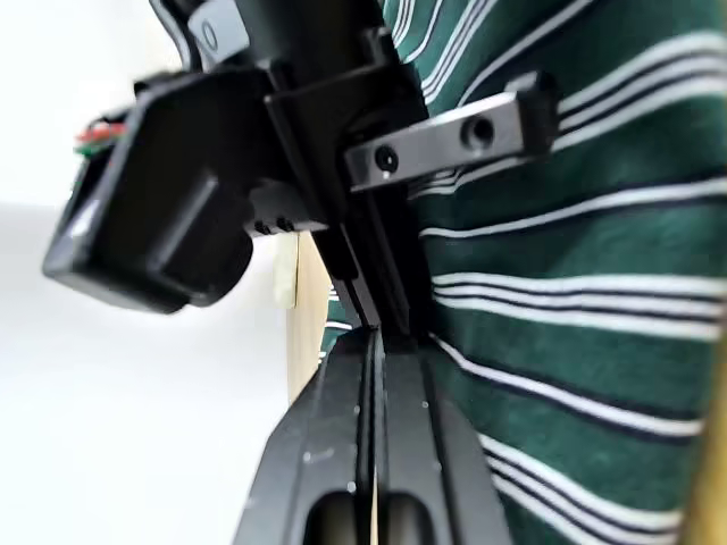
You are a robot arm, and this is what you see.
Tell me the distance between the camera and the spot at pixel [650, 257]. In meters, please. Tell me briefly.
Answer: 0.071 metres, roughly.
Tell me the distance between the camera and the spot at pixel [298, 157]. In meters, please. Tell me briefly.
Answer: 0.099 metres, roughly.
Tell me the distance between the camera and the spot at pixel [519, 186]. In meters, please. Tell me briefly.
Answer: 0.099 metres, roughly.
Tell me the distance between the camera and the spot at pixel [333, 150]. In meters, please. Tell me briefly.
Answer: 0.102 metres, roughly.
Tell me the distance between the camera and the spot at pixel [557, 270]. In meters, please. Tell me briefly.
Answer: 0.092 metres, roughly.
